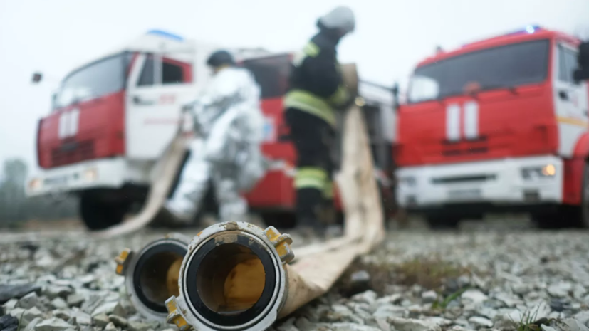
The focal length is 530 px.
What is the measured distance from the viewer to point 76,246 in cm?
377

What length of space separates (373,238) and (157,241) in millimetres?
2481

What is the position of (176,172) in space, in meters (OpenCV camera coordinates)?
(-1.37, 0.08, 6.10)

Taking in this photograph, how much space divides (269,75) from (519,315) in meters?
4.75

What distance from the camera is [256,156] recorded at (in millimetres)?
5695

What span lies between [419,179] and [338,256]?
12.1 feet

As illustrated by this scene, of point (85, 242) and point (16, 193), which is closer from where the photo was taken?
point (85, 242)

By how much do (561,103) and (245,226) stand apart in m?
5.07

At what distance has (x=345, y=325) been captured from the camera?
5.20 feet

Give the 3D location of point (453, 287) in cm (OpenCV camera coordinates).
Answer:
(67, 52, 224)

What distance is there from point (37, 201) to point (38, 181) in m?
1.88

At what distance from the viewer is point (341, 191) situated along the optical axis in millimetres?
4309

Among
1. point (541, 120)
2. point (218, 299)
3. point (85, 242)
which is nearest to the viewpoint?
point (218, 299)

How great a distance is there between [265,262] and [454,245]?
3.31 metres

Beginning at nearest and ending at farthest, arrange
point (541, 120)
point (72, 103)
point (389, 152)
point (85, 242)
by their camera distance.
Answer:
1. point (85, 242)
2. point (541, 120)
3. point (72, 103)
4. point (389, 152)

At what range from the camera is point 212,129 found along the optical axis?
539 cm

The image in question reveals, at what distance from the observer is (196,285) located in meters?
1.20

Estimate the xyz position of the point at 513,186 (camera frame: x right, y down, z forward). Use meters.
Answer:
(2.24, 0.21, 5.38)

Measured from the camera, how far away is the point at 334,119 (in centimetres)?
437

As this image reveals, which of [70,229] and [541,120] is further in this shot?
[70,229]

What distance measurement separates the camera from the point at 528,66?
5.48 m

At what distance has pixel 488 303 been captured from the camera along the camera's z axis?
6.41 ft

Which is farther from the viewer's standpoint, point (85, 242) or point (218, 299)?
point (85, 242)
